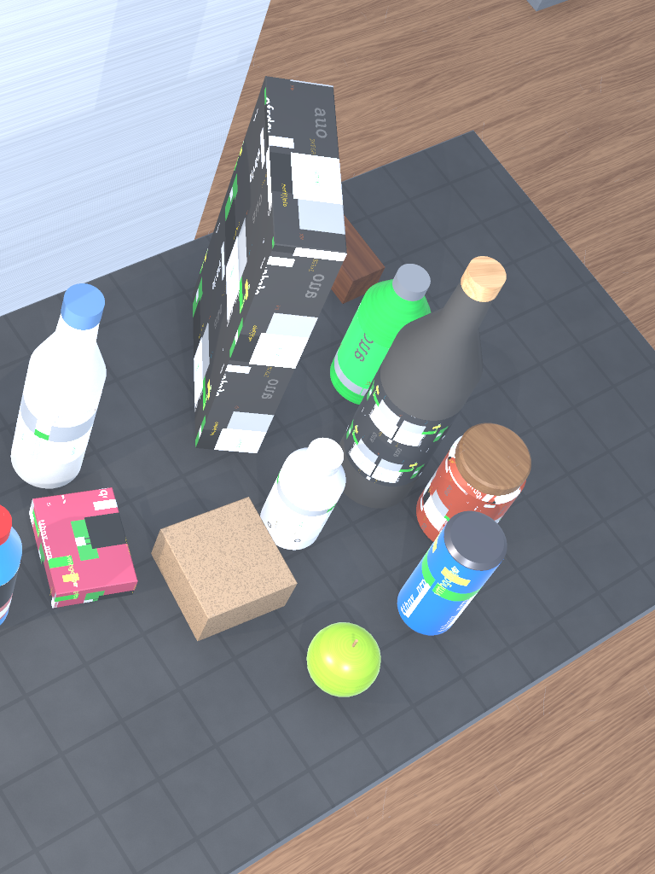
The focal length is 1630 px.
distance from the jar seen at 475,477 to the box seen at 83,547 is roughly 0.33 m
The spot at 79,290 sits 1.20 m from the camera.
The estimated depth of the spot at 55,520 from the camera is 1.32 m.
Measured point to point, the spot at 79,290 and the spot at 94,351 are 0.06 m apart.
